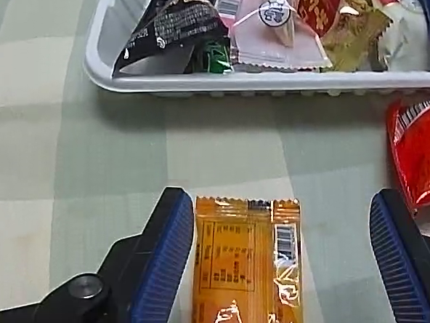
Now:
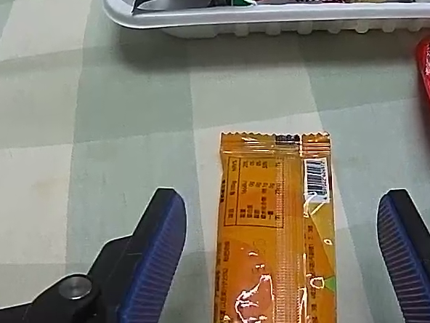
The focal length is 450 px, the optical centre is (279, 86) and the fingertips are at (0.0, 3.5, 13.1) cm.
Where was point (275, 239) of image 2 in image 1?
[247, 302]
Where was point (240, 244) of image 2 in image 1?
[214, 306]
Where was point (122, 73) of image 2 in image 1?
[101, 130]
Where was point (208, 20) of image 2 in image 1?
[184, 86]
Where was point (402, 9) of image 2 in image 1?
[373, 78]
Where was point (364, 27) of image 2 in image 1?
[337, 91]
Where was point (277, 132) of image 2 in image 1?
[249, 197]
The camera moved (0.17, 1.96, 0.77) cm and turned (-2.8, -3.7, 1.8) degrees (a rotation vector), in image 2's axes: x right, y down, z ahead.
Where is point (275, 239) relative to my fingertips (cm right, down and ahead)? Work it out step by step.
Same point in image 1: (247, 302)
Lens distortion: too large to triangulate
Estimated depth ≈ 15.0 cm
Right of the camera ≈ -0.2 cm
Down from the camera ≈ 5.3 cm
From the fingertips = (right, down, depth) - fingertips = (-0.2, 5.3, 15.0) - (0.0, 3.5, 13.1) = (-0.2, 1.8, 1.9) cm
Would closing now pinch that exact spot? no
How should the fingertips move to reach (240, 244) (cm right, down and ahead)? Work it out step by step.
Same point in image 1: (214, 306)
Lens distortion: too large to triangulate
Estimated depth ≈ 14.8 cm
Right of the camera ≈ -1.4 cm
Down from the camera ≈ 5.5 cm
From the fingertips = (right, down, depth) - fingertips = (-1.4, 5.5, 14.8) - (0.0, 3.5, 13.1) = (-1.4, 2.0, 1.7) cm
Would closing now pinch that exact spot? no
